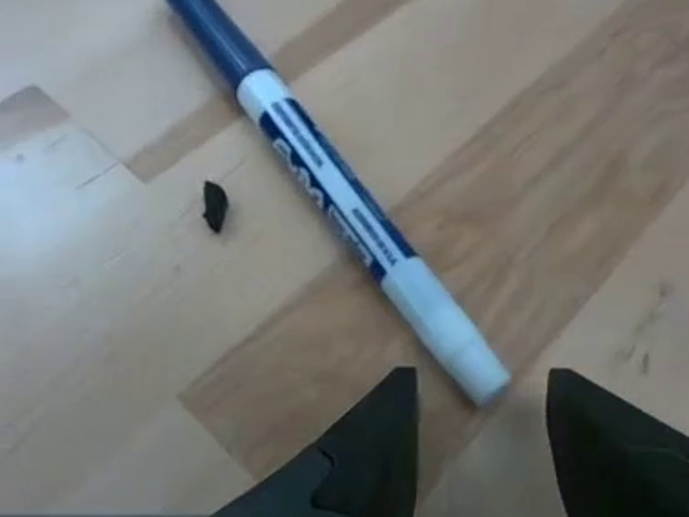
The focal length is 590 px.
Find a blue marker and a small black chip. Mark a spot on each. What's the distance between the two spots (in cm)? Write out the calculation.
Blue marker: pixel (326, 186), depth ≈ 12.5 cm
Small black chip: pixel (215, 202), depth ≈ 12.9 cm
Difference in the image plane ≈ 2.5 cm
Depth difference = 12.9 − 12.5 = 0.4 cm
Distance = √(difference in the image plane² + depth difference²) = √(2.5² + 0.4²) = 2.5 cm
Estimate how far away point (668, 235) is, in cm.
13.6
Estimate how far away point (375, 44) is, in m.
0.157
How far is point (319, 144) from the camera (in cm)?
12.9
